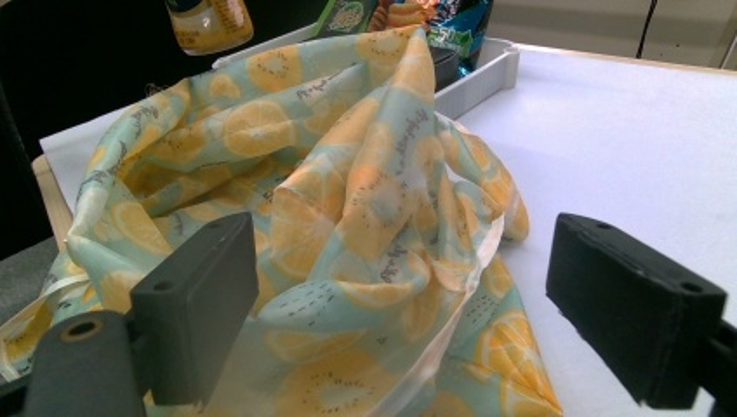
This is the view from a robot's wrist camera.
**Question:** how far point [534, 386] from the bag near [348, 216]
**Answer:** The direct distance between point [534, 386] and the bag near [348, 216] works out to 91 millimetres.

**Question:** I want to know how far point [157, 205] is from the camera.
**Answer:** Looking through the camera, point [157, 205] is about 251 millimetres away.

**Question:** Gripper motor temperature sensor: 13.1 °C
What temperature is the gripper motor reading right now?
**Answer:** 13.1 °C

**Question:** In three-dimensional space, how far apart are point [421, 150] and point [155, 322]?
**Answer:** The distance from point [421, 150] to point [155, 322] is 107 millimetres.

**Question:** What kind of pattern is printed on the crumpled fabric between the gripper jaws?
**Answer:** It has yellow-orange citrus slices and dark script lettering on a pale green background.

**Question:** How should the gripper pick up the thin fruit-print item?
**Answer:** Pinch a fold gently and lift slowly.

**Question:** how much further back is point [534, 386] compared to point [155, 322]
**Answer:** The distance from the camera to point [534, 386] exceeds that to point [155, 322] by 72 millimetres.

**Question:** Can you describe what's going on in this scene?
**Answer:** A gripper with two dark jaws is positioned around a thin, crumpled, fruit-print cloth item on a white tabletop. Behind it is a white tray holding some colourful packages, with a yellow-labelled container near the top of the view.

